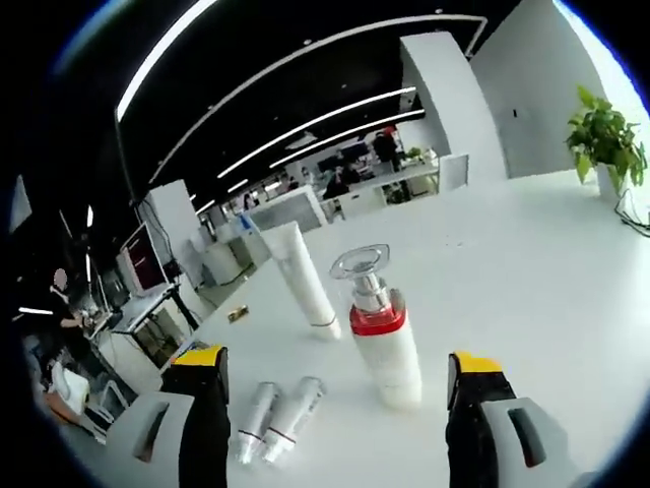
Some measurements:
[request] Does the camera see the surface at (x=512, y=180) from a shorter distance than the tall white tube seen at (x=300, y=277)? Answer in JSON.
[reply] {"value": false}
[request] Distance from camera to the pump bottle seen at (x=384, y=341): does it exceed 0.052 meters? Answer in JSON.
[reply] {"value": true}
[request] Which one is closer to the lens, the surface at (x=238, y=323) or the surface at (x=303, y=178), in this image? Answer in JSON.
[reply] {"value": "surface at (x=238, y=323)"}
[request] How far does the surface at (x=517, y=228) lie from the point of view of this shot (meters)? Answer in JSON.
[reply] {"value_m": 0.38}
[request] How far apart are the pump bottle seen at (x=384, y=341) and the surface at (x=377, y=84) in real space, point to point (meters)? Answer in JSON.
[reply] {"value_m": 4.71}
